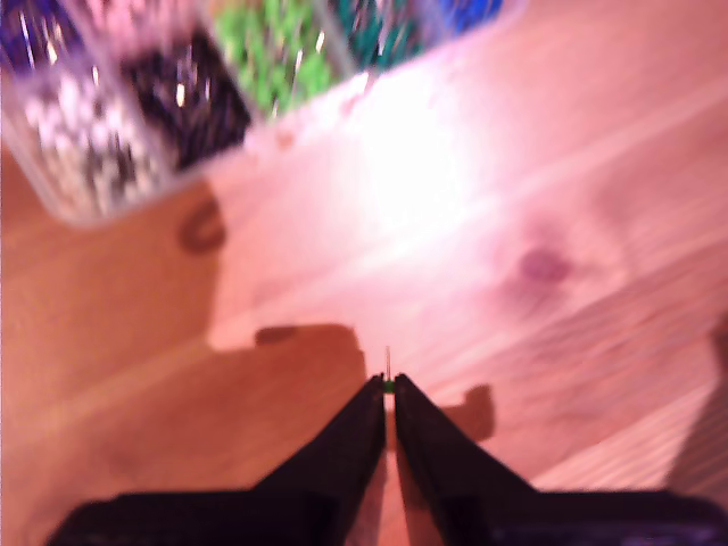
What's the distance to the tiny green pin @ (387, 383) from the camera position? Approx. 5.1 inches
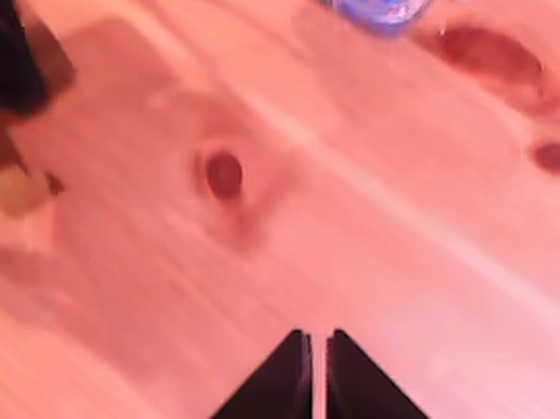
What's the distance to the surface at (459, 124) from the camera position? Approx. 11.4 inches
